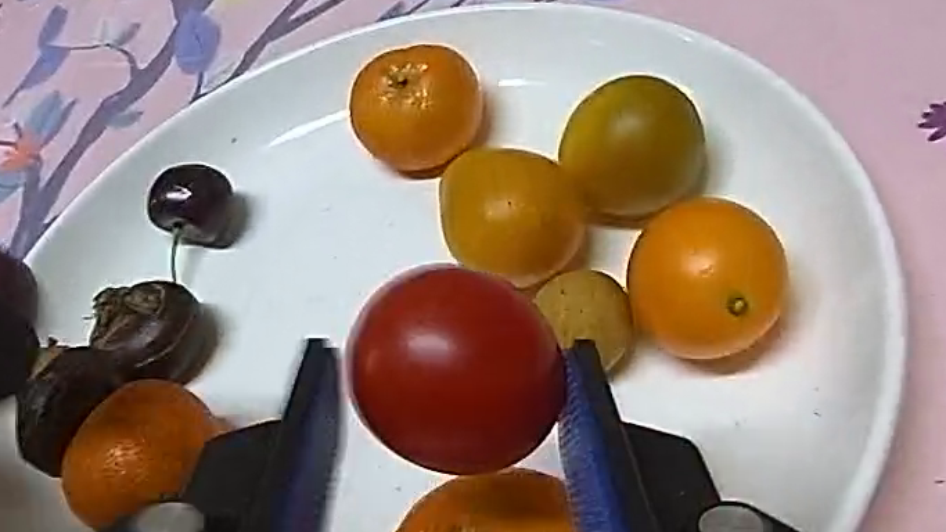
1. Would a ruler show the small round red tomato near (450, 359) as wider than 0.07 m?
No
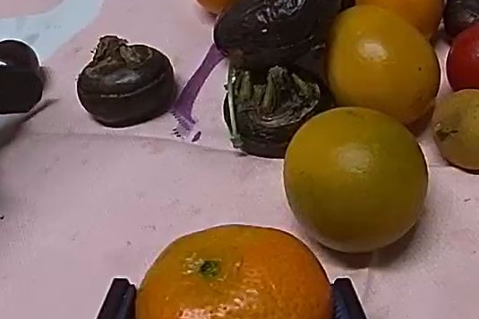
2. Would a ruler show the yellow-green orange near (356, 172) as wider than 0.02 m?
Yes
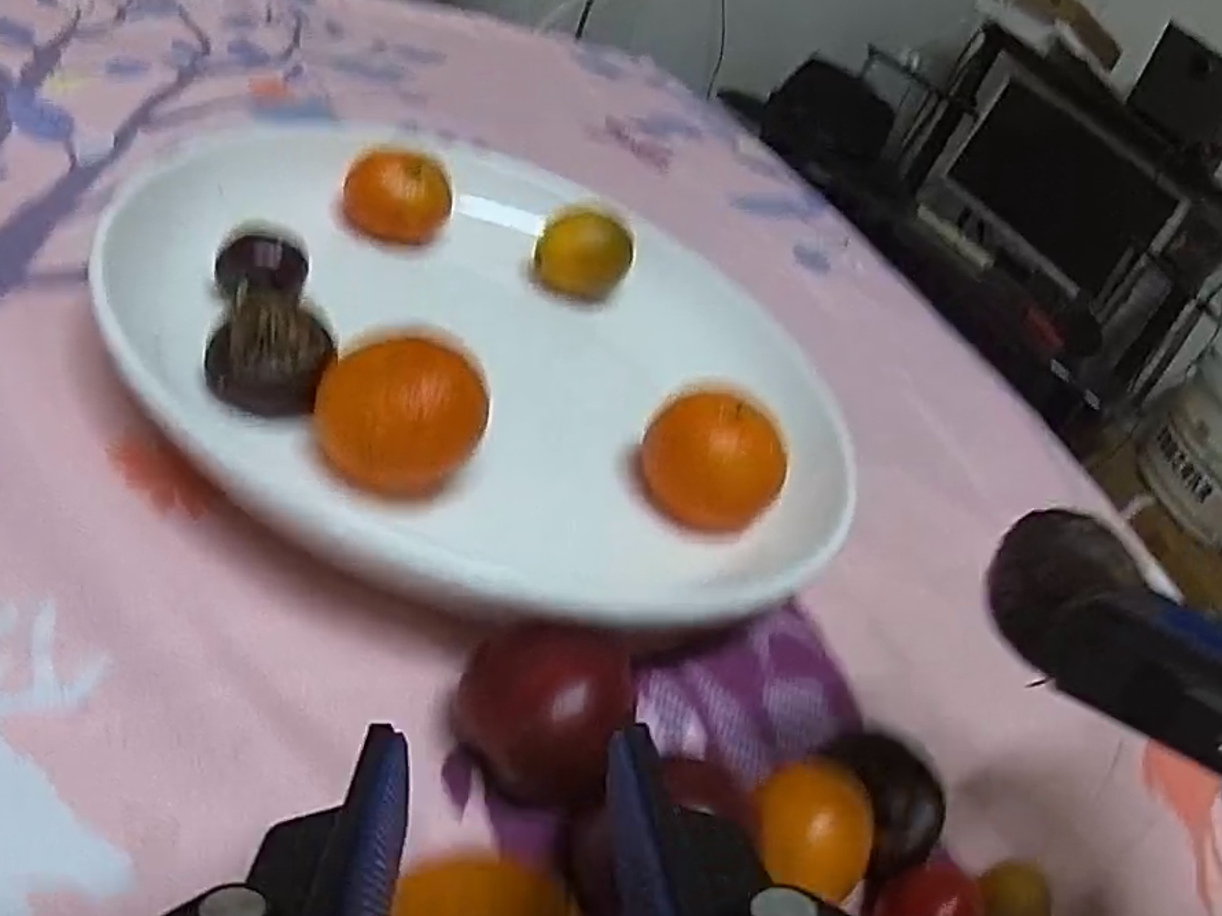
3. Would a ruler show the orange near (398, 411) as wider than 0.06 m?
No
